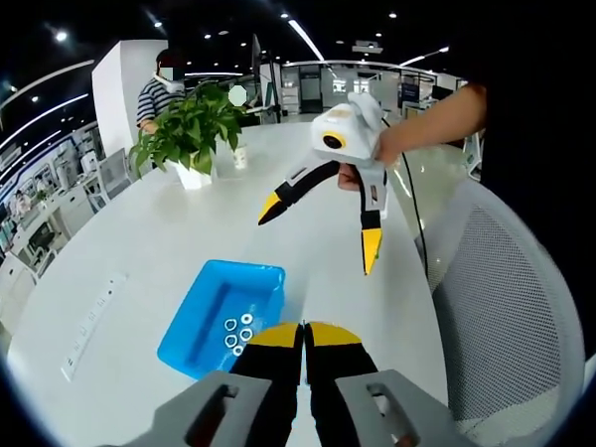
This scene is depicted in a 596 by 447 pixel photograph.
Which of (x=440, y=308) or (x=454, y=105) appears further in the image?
(x=440, y=308)

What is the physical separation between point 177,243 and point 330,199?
1.236ft

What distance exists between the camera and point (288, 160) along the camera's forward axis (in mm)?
774

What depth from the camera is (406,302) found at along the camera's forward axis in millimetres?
258

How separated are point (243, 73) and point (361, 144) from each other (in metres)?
6.132

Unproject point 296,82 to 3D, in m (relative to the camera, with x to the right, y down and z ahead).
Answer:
(-0.062, -4.066, 5.089)

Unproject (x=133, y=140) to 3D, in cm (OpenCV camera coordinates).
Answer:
(-232.2, -118.4, 211.1)

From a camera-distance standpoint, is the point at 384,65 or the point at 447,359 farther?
the point at 384,65

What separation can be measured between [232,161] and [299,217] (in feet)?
1.775

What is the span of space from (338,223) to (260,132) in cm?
120.1

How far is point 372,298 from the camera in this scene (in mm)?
273

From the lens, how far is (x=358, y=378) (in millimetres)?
51

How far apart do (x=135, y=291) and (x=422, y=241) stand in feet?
1.850

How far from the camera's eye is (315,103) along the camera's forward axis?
5359 mm

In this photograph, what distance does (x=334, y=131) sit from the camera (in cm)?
20.5

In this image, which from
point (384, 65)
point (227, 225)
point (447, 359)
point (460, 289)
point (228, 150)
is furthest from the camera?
point (384, 65)

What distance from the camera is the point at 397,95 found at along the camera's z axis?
14.707ft

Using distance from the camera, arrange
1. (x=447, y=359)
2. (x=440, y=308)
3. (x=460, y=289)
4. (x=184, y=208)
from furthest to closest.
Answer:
(x=184, y=208), (x=440, y=308), (x=460, y=289), (x=447, y=359)

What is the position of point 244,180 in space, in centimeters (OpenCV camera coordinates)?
(-17.2, -14.0, 65.6)

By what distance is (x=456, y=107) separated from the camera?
0.686 feet

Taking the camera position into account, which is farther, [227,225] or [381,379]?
[227,225]

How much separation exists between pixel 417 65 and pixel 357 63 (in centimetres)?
174.9

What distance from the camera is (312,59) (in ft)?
14.828
